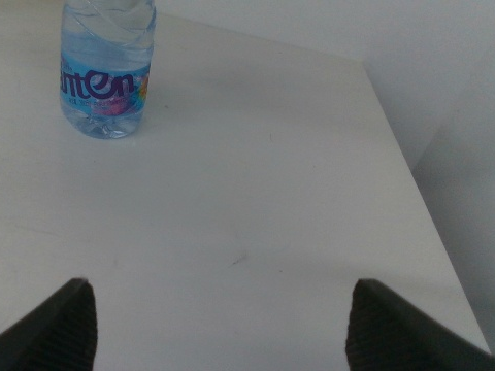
### Looking at this frame, how far are the fingertips from the bottle at (108,26)? Answer in cm.
25.5

